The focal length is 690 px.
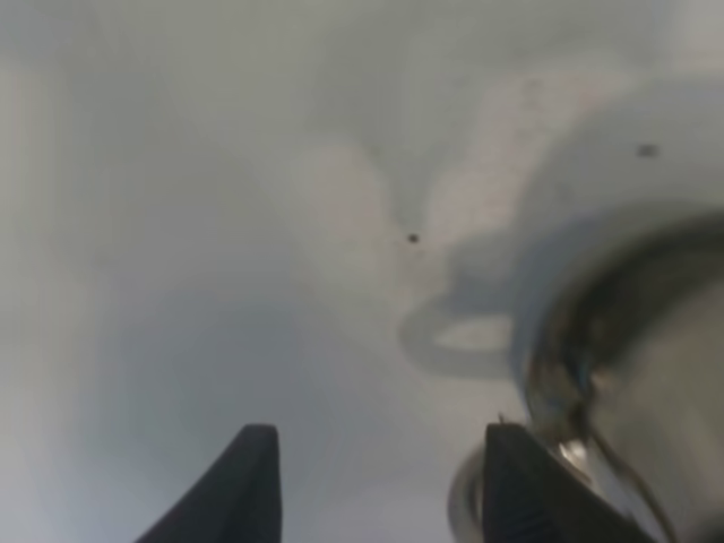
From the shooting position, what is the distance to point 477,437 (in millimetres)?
239

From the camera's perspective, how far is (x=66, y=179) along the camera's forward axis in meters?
0.205

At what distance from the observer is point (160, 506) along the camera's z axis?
268mm

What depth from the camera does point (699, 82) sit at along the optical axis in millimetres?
177

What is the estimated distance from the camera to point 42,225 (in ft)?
0.698

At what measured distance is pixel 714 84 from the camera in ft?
0.582
